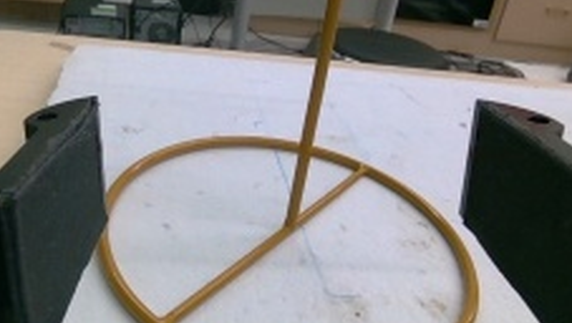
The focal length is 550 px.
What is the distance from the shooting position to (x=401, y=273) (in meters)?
0.243

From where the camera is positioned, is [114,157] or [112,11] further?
[112,11]

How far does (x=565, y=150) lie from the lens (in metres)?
0.089

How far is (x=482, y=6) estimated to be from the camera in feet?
9.742

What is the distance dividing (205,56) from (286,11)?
6.001 ft

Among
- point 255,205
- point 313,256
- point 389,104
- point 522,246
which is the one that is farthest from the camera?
point 389,104

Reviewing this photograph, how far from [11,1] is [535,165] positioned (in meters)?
2.608

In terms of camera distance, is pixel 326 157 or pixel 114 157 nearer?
pixel 114 157

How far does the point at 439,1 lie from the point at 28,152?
3.097 meters

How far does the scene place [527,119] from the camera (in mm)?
100

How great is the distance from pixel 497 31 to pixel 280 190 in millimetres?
3020

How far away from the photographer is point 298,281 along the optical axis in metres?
0.226

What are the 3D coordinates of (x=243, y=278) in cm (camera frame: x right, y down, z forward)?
(-1.7, 4.6, 22.0)

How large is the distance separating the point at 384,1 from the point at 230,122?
6.265ft

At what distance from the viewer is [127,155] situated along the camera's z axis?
286 mm

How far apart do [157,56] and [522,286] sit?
375 millimetres

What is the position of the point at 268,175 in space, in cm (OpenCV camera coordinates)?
(-1.0, 0.7, 29.4)

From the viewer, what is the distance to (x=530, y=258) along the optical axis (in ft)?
0.311

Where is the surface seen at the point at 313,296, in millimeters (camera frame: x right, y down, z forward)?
(10, 52, 220)

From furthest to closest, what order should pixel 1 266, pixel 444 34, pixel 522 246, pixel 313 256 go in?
pixel 444 34, pixel 313 256, pixel 522 246, pixel 1 266

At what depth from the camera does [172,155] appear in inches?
11.44

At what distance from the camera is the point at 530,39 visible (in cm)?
303.4

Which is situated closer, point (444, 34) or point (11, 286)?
point (11, 286)
